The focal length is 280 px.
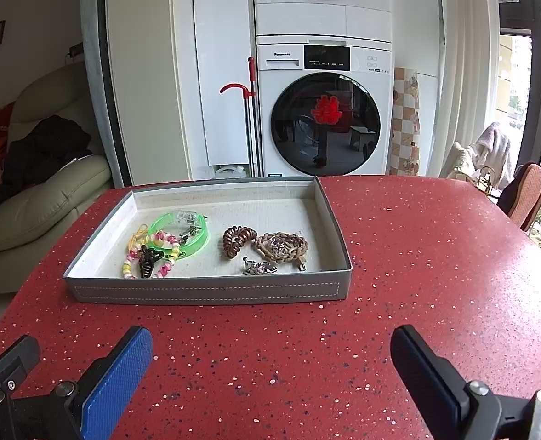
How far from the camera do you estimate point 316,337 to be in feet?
0.700

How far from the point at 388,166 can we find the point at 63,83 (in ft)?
5.837

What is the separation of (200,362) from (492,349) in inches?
10.11

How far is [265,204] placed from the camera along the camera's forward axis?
0.408 metres

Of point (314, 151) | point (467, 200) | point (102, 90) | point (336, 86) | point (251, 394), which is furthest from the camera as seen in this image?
point (314, 151)

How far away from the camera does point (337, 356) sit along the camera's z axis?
0.196m

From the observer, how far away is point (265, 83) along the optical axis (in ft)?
3.622

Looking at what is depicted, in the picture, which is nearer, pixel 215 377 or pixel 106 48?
pixel 215 377

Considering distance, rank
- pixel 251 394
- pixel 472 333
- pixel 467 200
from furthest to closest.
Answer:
pixel 467 200, pixel 472 333, pixel 251 394

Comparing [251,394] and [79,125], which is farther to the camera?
[79,125]

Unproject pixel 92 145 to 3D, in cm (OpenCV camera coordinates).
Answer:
(-88.0, -39.5, 117.6)

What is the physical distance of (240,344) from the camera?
0.211 metres

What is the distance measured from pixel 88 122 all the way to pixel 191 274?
52.01 inches

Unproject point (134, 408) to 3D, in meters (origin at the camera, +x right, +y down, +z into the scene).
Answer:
(-0.101, 0.136, 0.156)

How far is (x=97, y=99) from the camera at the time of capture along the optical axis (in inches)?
34.47

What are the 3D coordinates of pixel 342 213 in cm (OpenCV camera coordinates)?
(9.9, -1.0, 38.5)

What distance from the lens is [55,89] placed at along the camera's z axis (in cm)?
107.7

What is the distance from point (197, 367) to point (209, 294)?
6.7cm

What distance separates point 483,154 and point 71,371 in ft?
3.435

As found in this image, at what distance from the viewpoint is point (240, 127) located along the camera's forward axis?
1.249 m

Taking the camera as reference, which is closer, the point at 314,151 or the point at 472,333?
the point at 472,333

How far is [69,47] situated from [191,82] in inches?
51.79

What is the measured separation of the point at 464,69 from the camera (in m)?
0.829
